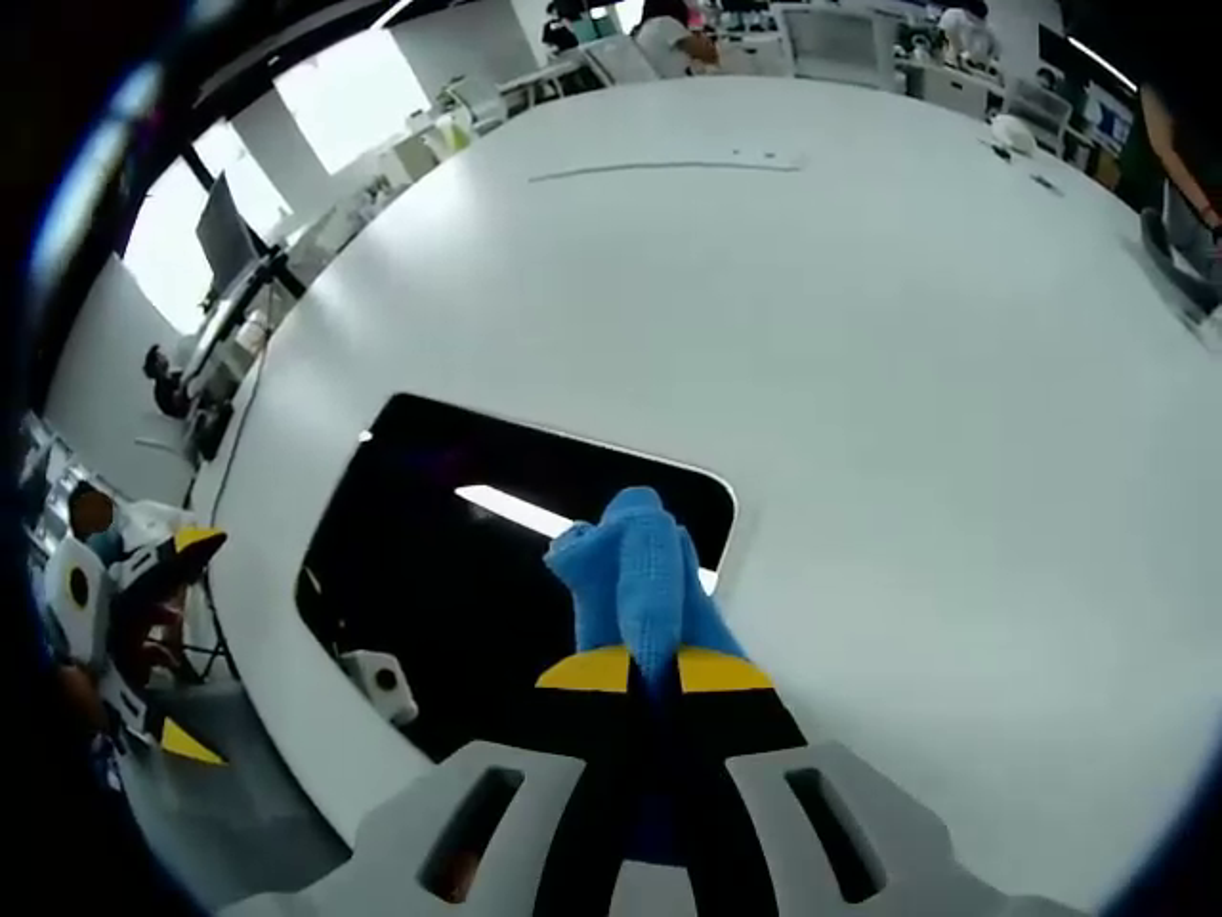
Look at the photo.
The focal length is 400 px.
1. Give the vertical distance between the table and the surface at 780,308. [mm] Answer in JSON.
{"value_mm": 0}
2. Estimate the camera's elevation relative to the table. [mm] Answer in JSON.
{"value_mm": 143}
